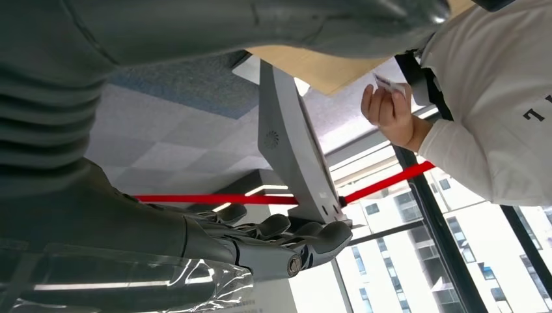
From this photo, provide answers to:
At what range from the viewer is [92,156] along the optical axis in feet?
7.039

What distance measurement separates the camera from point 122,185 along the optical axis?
2.842 m

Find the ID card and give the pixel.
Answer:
(388,83)
